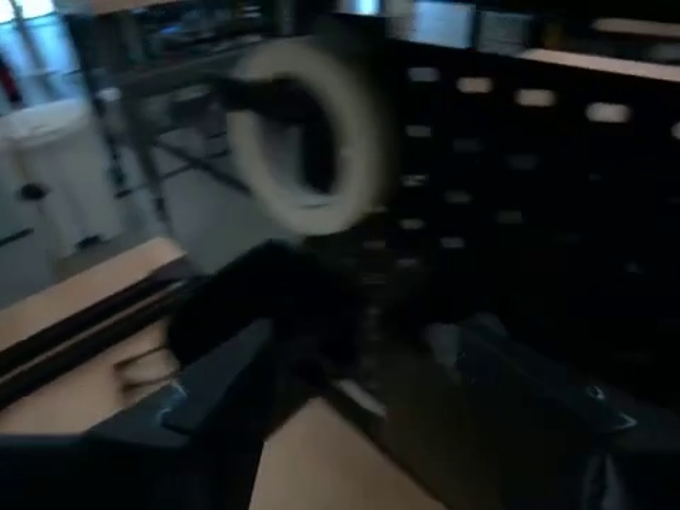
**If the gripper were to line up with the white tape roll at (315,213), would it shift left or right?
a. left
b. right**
a

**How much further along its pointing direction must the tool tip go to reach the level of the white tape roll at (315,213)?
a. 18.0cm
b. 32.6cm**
a

